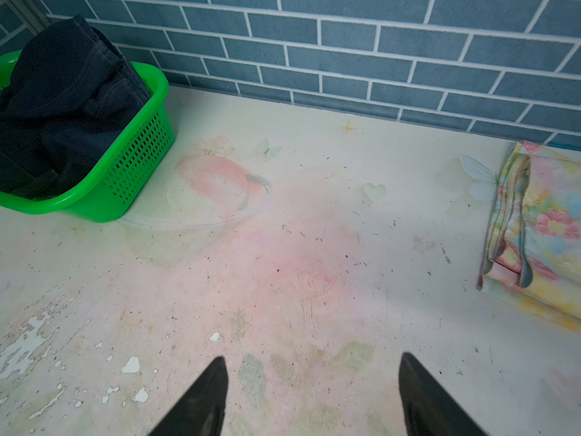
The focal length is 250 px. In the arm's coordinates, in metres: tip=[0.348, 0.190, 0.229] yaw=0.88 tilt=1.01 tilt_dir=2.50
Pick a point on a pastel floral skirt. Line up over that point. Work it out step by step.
Pastel floral skirt: pixel (570, 241)
Spot straight below the gripper: (322, 377)
Offset right in the picture: about 0.317 m
Offset up in the picture: about 0.136 m
Picture right, in the arm's axes = (cos(yaw), sin(yaw)) = (cos(0.88), sin(0.88)) = (0.637, 0.771)
Picture up, in the arm's axes = (-sin(yaw), cos(yaw)) = (-0.771, 0.637)
Move = offset right * picture right + offset up * picture up = 0.317 * (0.637, 0.771) + 0.136 * (-0.771, 0.637) = (0.097, 0.331) m
Target = tip + move = (0.348, 0.190) + (0.097, 0.331) = (0.445, 0.521) m
Length of the move = sqrt(0.097^2 + 0.331^2) = 0.345 m
Lined up before the move (within 0.02 m)? 0.345 >= 0.02, so no
